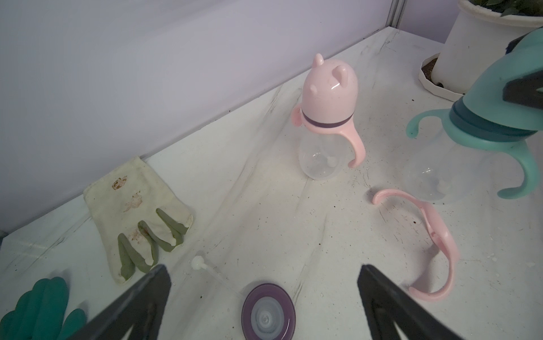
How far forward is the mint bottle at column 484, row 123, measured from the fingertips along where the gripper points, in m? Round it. The mint bottle at column 484, row 123 is 0.12 meters ahead.
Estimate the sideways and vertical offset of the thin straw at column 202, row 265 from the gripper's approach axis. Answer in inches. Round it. It's 4 inches left and 6 inches down in the gripper's frame.
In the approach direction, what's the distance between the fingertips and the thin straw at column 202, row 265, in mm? 132 millimeters in the pointing direction.
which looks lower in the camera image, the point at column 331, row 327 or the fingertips The point at column 331, row 327 is lower in the camera image.
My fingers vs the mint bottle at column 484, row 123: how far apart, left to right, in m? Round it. Looks like 0.21 meters right.
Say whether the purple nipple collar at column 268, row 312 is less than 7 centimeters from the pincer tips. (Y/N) N
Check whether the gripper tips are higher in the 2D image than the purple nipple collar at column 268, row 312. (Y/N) Y.
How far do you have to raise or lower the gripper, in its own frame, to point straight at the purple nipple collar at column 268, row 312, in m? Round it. Move the gripper 0.16 meters down.
